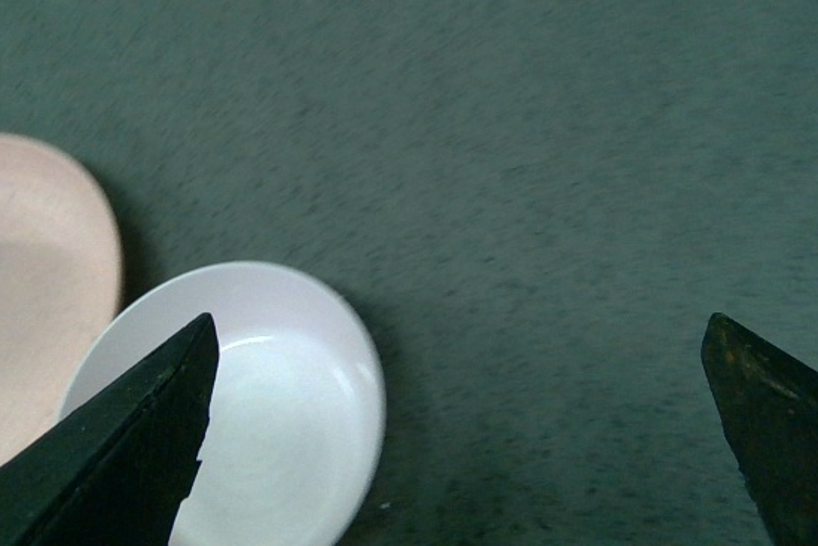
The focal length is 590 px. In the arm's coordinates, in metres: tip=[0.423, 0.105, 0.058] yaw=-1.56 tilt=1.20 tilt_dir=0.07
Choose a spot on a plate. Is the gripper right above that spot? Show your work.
Plate: pixel (289, 455)
Going straight down, the gripper lands at: (475, 511)
Error right in the image ~ -0.073 m
Error up in the image ~ 0.021 m
Image right, in the arm's axes = (cos(yaw), sin(yaw)) = (cos(-1.56), sin(-1.56)) = (0.011, -1.000)
Image up, in the arm's axes = (-sin(yaw), cos(yaw)) = (1.000, 0.011)
Move = error right * image right + error up * image up = -0.073 * (0.011, -1.000) + 0.021 * (1.000, 0.011) = (0.020, 0.073) m
Goal = tip + move = (0.423, 0.105) + (0.020, 0.073) = (0.443, 0.178) m
Distance to move = sqrt(0.020**2 + 0.073**2) = 0.076 m
Lined up (within 0.02 m)? 0.076 >= 0.02, so no
